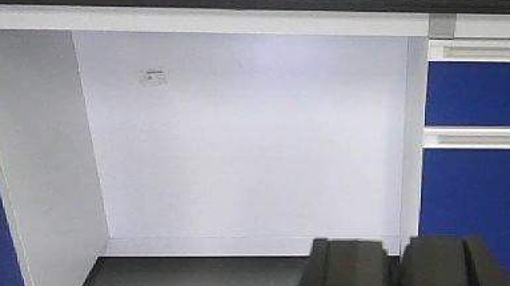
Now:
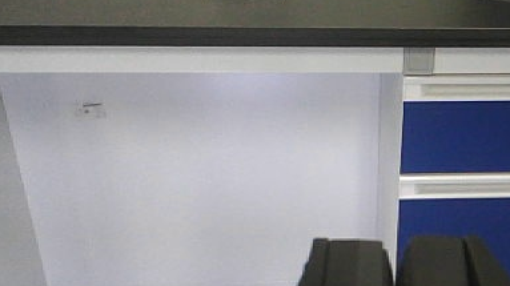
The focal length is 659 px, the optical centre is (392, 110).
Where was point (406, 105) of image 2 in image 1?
[431, 65]
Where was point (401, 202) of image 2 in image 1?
[425, 151]
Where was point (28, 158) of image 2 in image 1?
[97, 119]
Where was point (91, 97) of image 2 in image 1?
[154, 65]
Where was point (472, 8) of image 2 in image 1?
out of view
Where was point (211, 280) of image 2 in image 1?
[252, 234]
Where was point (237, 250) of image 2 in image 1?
[277, 208]
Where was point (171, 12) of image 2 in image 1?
out of view
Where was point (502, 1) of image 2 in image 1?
out of view
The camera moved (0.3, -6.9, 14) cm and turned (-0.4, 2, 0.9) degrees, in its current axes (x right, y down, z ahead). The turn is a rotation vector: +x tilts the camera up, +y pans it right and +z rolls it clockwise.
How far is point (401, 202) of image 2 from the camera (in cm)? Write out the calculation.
In image 1: (425, 151)
Lens distortion: small
With the camera's turn undone = (425, 151) rotated by (0.4, -2, -0.9) degrees = (403, 146)
Shift in y = 146 - 202 = -56 px
Pixels from centre = 146 - 110 = 36 px
Depth = (focal length × move down - pixels from centre × move ahead) / shift = (659 × (-6.9) - 36 × 14) / (-56) = (-4547.1 - 504) / (-56) = -5051.1 / (-56) = 90.2 cm
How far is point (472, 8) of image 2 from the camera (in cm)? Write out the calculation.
In image 1: out of view, so can't triangulate
Depth ≈ 85.2 cm
